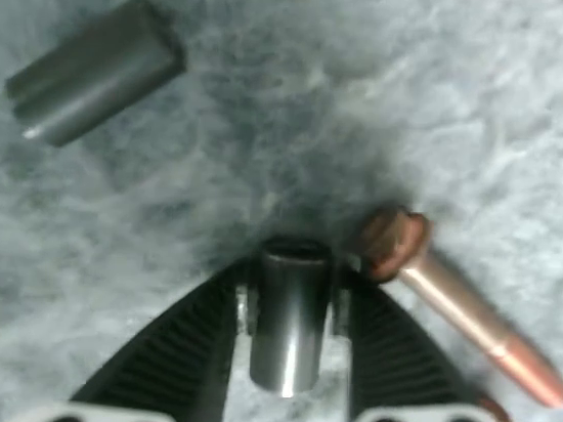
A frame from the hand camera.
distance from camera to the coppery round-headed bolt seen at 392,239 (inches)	4.6
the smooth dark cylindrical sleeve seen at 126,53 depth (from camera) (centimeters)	9.3
